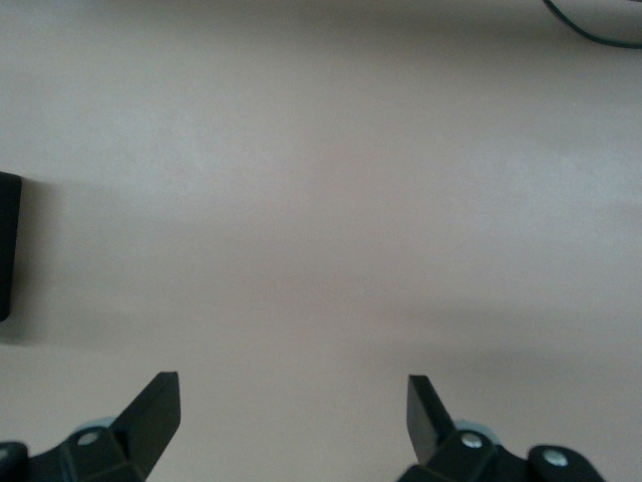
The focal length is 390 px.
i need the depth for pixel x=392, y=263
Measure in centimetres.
About 57.5 centimetres from the camera.
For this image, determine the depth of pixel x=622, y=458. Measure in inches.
Estimated at 23.2 inches.
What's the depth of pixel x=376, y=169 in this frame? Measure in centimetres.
I'd estimate 56.7 centimetres.
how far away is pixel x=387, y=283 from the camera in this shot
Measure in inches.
Approximately 22.7 inches.
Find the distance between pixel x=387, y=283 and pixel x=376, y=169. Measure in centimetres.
16.9 centimetres
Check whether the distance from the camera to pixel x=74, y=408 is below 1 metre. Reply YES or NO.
YES
